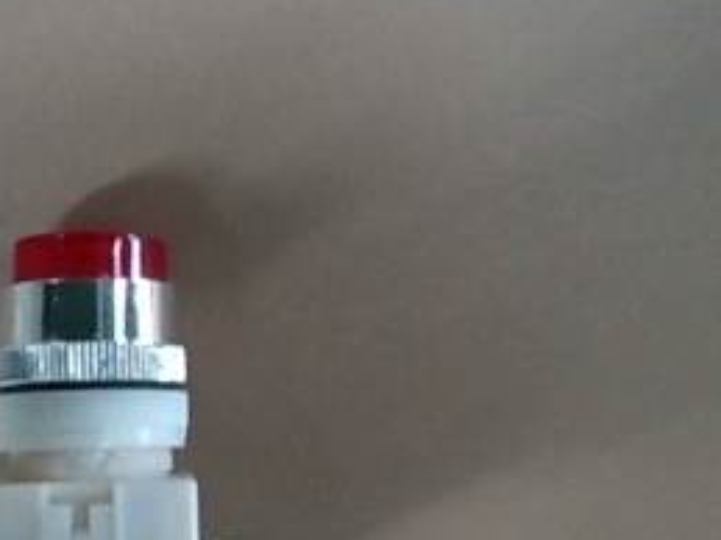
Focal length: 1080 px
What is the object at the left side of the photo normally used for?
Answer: It is normally pressed to switch a machine or circuit on or off.
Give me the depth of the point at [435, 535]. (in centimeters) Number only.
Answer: 18.8
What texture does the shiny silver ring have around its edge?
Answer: It has fine vertical ridges all around it.
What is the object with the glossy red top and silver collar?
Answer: A push button
